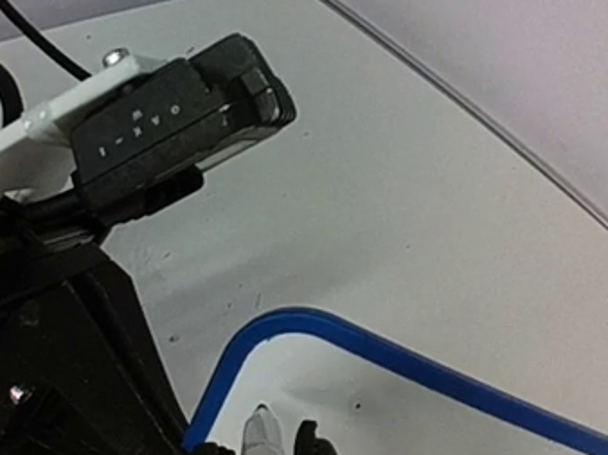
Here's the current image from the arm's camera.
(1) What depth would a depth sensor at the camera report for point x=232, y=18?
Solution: approximately 60.5cm
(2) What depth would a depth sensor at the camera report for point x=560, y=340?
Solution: approximately 42.1cm
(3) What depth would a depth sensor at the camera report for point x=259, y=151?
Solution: approximately 47.9cm
